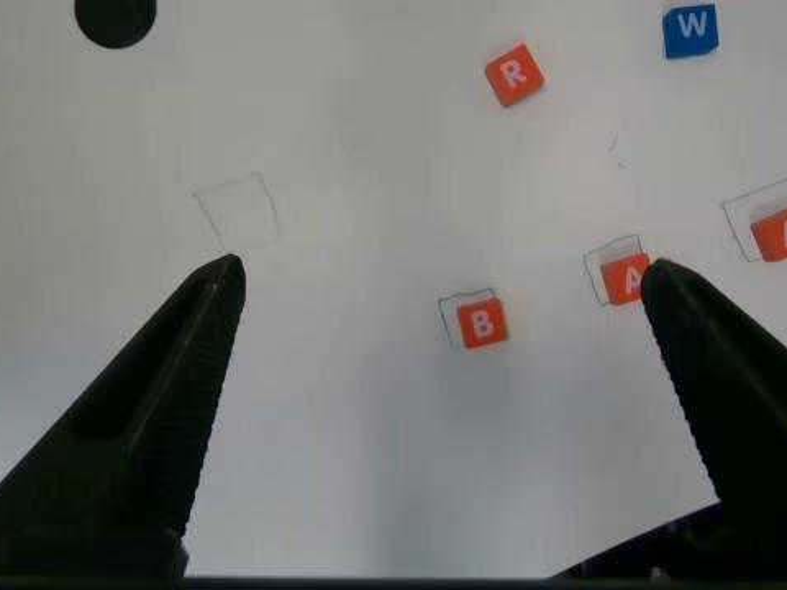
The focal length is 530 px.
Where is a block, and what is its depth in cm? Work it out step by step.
Position in the image: (515, 76)
Endpoints: (494, 87), (535, 64)
Apparent span = sqrt((535 - 494)^2 + (87 - 64)^2) = 47 px
Actual span ≈ 3.2 cm
Depth = focal length * actual span / apparent span = 530 * 3.2 / 47 = 36.1 cm
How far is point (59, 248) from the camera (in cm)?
38.0
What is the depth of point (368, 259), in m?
0.379
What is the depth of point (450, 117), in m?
0.376
